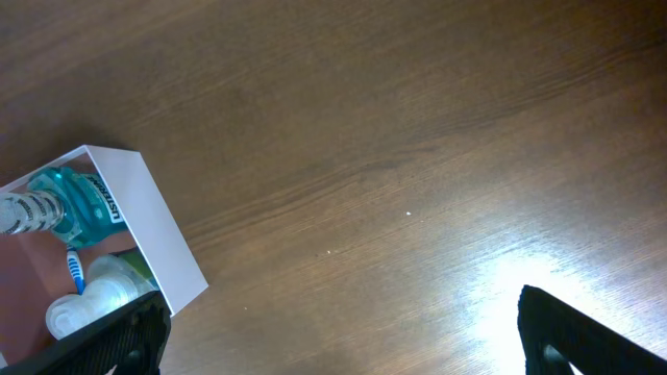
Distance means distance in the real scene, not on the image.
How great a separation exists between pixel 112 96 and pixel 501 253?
0.524 metres

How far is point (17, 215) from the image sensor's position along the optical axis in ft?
0.805

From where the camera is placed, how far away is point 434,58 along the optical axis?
1.349ft

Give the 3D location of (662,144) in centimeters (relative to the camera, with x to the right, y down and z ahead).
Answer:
(40.3, -5.1, 40.7)

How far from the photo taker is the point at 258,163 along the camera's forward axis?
41.9 cm

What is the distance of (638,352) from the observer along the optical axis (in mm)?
60

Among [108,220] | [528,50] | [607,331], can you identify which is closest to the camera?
[607,331]

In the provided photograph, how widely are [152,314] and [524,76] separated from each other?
1.510 ft

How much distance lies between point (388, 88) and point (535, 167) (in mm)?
205

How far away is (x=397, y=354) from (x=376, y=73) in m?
0.351

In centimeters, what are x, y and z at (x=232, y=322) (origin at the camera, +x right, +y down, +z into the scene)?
(-12.3, 17.2, 42.6)

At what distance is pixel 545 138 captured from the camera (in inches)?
16.15

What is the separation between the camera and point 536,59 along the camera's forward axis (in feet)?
1.340

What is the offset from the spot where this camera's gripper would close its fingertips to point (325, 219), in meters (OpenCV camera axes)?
(-0.005, 0.006, 0.324)

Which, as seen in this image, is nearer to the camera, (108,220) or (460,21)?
(108,220)

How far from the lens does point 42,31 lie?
1.383 ft

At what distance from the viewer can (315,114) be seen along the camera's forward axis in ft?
1.365

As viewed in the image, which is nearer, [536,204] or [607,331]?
[607,331]

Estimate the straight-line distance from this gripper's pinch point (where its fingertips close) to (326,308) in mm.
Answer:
348

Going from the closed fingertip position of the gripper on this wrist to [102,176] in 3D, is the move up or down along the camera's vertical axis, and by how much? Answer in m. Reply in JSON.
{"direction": "up", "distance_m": 0.045}

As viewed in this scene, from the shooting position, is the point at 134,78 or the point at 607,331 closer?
the point at 607,331

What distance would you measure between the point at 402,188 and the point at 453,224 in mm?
77

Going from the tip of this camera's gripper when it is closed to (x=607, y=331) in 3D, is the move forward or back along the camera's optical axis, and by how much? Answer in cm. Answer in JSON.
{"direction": "back", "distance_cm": 2.7}

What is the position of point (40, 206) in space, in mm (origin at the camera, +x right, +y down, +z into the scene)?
(-225, 16, 259)

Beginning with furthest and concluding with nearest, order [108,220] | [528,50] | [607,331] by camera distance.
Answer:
[528,50], [108,220], [607,331]

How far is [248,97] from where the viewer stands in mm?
417

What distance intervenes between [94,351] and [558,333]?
0.100m
